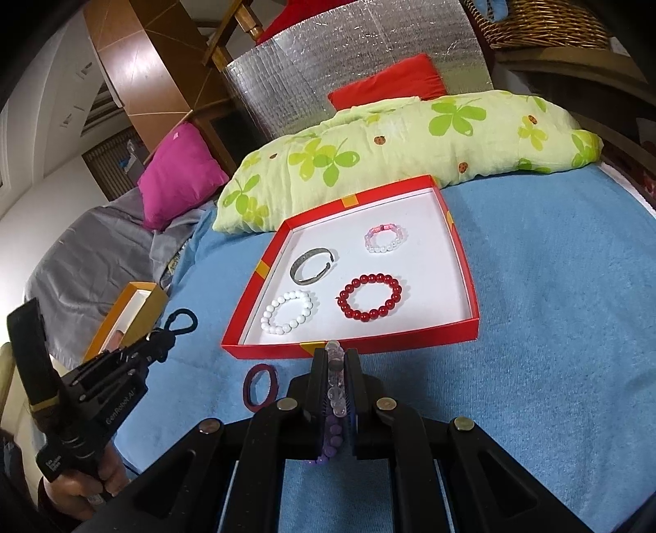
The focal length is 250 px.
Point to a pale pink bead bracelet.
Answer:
[334, 369]

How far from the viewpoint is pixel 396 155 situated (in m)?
0.351

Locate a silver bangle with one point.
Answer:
(314,267)

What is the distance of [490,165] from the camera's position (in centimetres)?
29.5

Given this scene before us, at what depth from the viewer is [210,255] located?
0.617 metres

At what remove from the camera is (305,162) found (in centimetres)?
42.9

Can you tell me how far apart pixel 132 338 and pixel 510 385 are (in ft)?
2.233

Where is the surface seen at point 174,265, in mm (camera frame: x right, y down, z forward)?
(-474, -72, 648)

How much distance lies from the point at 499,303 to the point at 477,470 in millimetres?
188

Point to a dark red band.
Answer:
[260,386]

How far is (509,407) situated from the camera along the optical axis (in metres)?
0.129

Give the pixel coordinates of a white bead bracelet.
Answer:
(287, 314)

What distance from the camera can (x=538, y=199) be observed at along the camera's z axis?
0.245 metres

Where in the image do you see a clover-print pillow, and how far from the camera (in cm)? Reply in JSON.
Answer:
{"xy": [390, 140], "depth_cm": 35.2}

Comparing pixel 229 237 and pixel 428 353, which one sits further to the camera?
pixel 229 237

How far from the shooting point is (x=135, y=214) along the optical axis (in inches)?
30.24

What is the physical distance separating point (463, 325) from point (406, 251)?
5.31 inches

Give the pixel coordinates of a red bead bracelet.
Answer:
(371,297)

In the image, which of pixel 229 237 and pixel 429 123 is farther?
pixel 229 237

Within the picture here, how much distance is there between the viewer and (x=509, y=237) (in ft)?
0.755

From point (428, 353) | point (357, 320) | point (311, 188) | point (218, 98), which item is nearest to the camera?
point (428, 353)

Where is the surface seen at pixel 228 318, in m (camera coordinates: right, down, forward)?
(-0.158, 0.045, 0.358)

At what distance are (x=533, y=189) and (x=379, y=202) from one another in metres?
0.252
